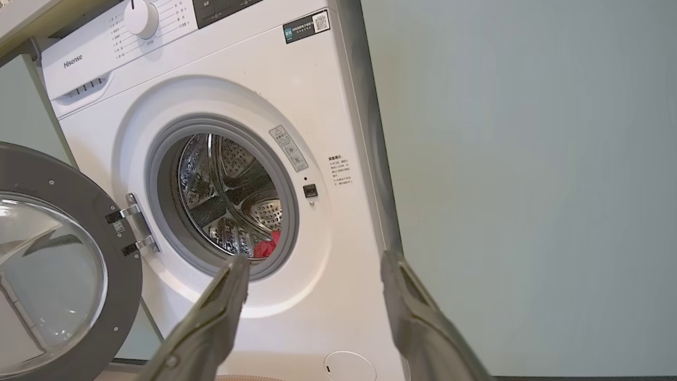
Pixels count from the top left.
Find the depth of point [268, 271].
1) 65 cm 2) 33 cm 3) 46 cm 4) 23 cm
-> 1
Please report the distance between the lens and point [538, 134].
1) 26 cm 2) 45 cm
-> 2
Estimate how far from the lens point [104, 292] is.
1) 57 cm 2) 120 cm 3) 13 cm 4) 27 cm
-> 1
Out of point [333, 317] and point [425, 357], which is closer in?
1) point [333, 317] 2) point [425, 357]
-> 2
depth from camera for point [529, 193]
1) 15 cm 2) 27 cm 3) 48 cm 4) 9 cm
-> 3
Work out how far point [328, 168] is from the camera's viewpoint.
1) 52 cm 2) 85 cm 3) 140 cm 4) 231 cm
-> 1
